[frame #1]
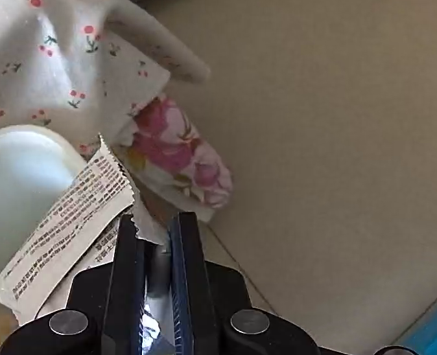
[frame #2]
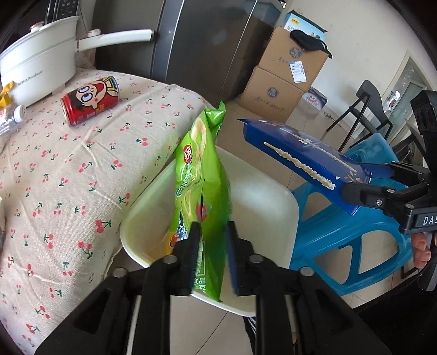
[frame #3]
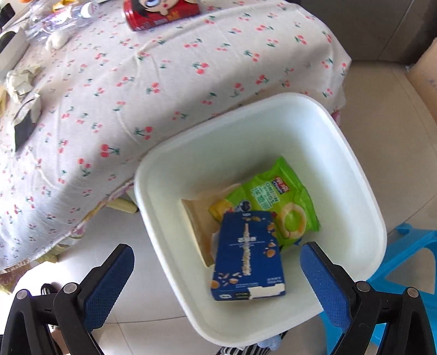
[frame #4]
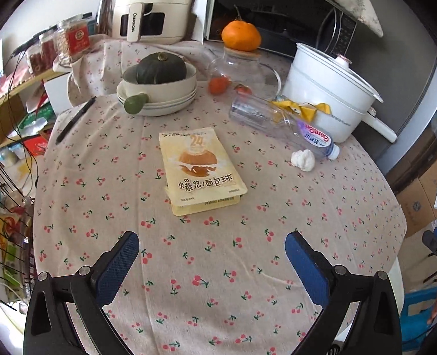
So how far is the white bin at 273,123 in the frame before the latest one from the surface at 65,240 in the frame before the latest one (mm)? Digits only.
302
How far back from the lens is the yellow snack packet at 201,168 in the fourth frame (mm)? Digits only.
234
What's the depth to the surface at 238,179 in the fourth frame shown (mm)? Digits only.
228
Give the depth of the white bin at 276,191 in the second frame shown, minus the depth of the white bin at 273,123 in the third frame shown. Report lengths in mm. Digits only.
67
